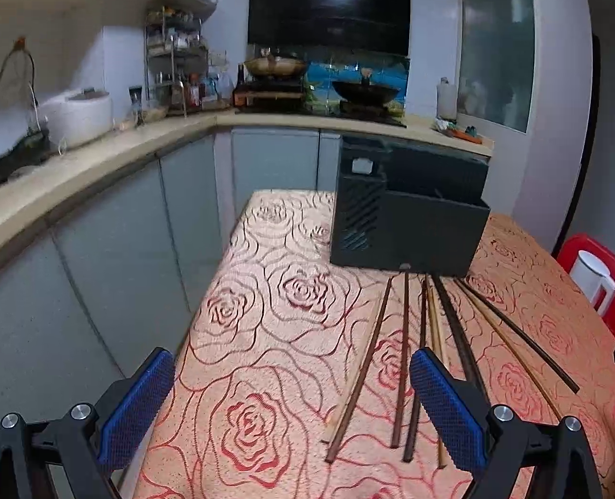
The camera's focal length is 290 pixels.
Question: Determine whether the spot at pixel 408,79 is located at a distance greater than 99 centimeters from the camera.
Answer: yes

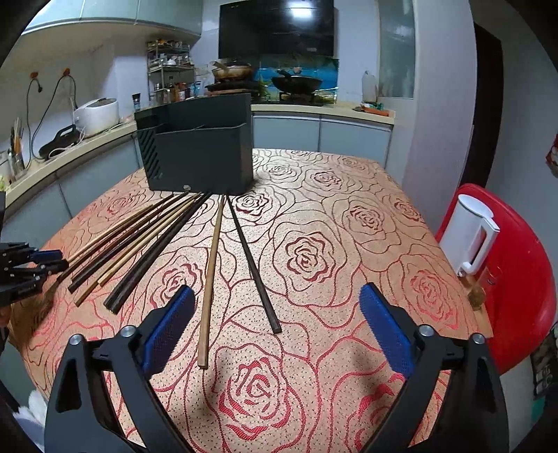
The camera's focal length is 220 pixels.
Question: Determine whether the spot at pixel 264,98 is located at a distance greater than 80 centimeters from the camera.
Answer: yes

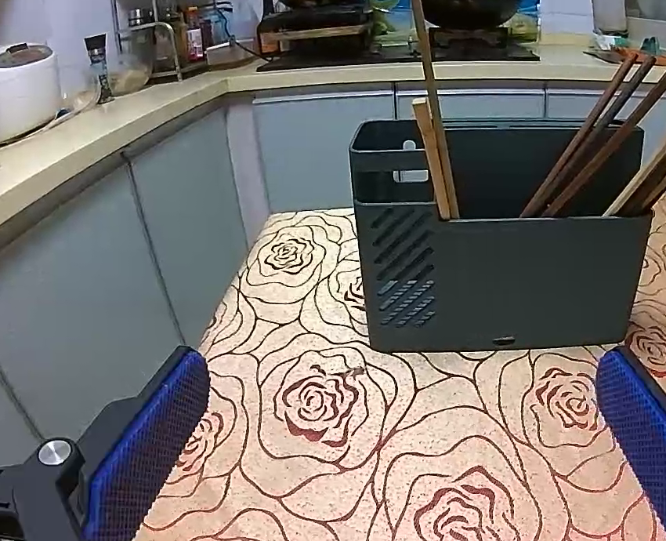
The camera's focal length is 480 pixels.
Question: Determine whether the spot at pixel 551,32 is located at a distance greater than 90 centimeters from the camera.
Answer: yes

